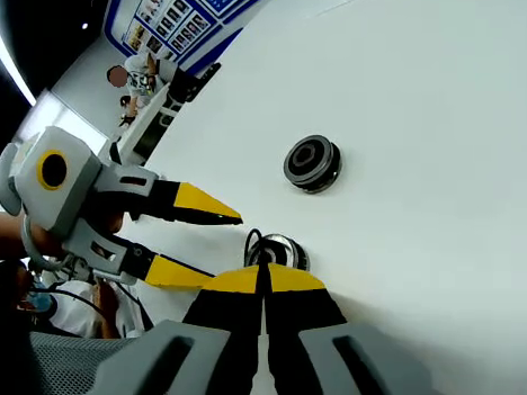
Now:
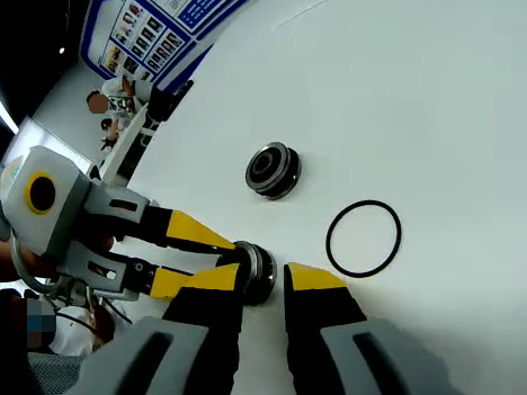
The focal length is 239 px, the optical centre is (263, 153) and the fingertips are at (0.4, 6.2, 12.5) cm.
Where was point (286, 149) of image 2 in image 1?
[329, 143]
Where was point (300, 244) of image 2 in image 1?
[338, 241]
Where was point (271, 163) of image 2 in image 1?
[314, 157]
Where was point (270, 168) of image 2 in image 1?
[312, 161]
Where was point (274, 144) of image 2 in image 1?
[316, 137]
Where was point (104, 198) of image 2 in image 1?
[114, 177]
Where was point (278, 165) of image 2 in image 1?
[321, 160]
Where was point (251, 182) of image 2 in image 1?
[290, 174]
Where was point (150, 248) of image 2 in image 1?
[155, 229]
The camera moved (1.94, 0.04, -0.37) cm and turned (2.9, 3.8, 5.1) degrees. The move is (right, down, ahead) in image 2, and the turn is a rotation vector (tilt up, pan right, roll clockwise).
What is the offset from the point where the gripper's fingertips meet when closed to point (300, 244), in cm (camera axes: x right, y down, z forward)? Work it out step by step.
Match in image 1: (338, 241)
Lens distortion: too large to triangulate
Depth by eye ≈ 14.0 cm
Right of the camera ≈ 2.3 cm
Down from the camera ≈ 5.7 cm
Offset = (right, down, depth) - fingertips = (2.3, 5.7, 14.0) - (0.4, 6.2, 12.5) = (1.9, -0.5, 1.5) cm
Between the fingers? maybe
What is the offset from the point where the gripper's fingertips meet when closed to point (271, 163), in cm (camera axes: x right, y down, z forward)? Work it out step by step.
Match in image 1: (314, 157)
Lens distortion: small
Corrected for the turn = (314, 157) rotated by (-2.9, -3.8, -5.1) degrees = (298, 165)
Shift in x = 298 - 271 = 27 px
Pixels from centre = 298 - 263 = 35 px
Depth = (focal length × move right - pixels from centre × move ahead) / shift = (239 × 1.94 - 35 × (-0.37)) / 27 = (463.66 - (-12.95)) / 27 = 476.61 / 27 = 17.7 cm
Right of the camera = (x - centre x) × depth / focal length = (271 - 263) × 17.7 / 239 = 0.6 cm
Down from the camera = (y - centre y) × depth / focal length = (163 - 153) × 17.7 / 239 = 0.7 cm
Offset = (right, down, depth) - fingertips = (0.6, 0.7, 17.7) - (0.4, 6.2, 12.5) = (0.2, -5.5, 5.2) cm
Between the fingers? no
